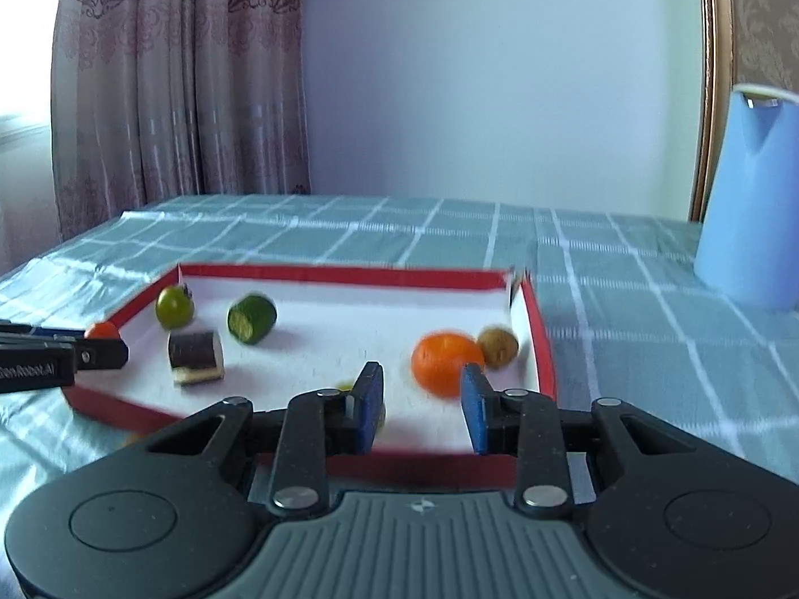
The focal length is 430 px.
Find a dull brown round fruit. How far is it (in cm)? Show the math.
Pixel: (500, 347)
Edge pixels: (491, 326), (506, 365)
Span in pixels = sqrt((506 - 491)**2 + (365 - 326)**2) = 42 px
Real span ~ 2.8 cm
Distance = focal length * real span / span in pixels = 430 * 2.8 / 42 = 28.7 cm
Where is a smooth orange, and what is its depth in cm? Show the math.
Pixel: (440, 357)
Edge pixels: (423, 388), (466, 336)
Span in pixels = sqrt((466 - 423)**2 + (388 - 336)**2) = 67 px
Real span ~ 4.1 cm
Distance = focal length * real span / span in pixels = 430 * 4.1 / 67 = 26.3 cm
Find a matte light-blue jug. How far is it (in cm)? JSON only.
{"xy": [755, 247], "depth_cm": 34.3}
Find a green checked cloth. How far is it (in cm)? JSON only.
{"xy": [774, 388], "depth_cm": 23.1}
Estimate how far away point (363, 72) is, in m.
1.217
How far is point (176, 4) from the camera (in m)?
0.802
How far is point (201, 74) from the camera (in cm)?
96.8
